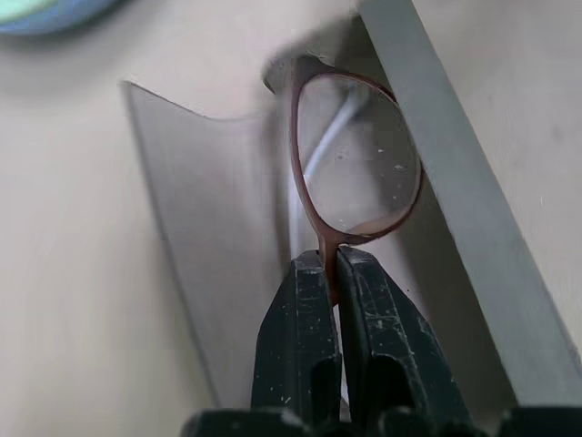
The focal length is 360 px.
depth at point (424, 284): 12.6 centimeters
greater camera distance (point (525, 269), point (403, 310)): point (525, 269)
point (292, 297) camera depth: 7.5 centimeters
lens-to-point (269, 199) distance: 14.9 centimeters
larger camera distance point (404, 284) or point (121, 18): point (121, 18)
